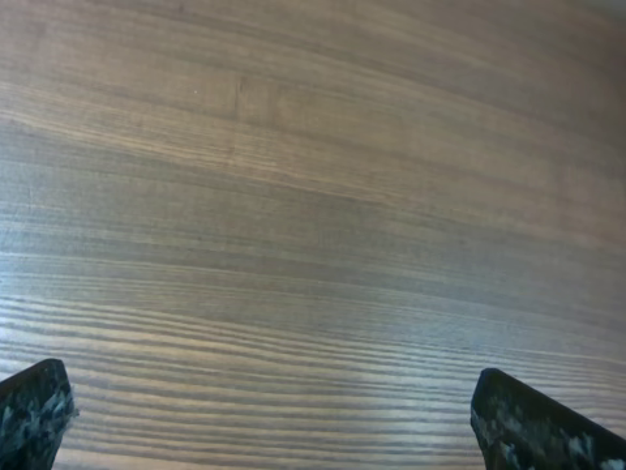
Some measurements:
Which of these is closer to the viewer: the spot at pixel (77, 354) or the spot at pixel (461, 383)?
The spot at pixel (77, 354).
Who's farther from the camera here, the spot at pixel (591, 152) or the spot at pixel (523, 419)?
The spot at pixel (591, 152).
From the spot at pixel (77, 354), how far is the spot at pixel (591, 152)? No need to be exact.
59 centimeters.
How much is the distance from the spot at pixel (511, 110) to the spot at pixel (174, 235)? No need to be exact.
41 centimeters.
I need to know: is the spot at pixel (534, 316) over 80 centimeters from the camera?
No.
